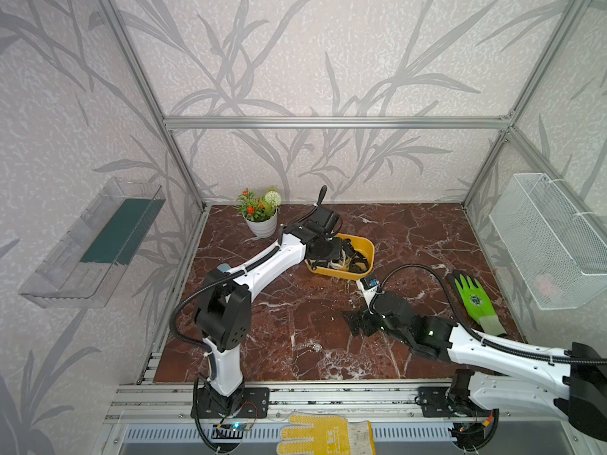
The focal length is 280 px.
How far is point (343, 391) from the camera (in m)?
0.783
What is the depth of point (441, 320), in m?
0.582
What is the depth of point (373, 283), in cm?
68.3
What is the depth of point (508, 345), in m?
0.491
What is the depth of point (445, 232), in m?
1.134
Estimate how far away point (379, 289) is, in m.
0.672
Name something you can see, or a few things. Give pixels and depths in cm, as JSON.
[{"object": "artificial green flower plant", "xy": [255, 208], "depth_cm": 100.5}, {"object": "green and black work glove", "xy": [475, 299], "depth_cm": 92.3}]
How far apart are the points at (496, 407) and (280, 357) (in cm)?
54.8
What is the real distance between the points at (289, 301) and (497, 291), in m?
0.720
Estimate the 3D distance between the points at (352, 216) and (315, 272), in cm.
31.8
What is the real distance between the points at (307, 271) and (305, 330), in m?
0.212
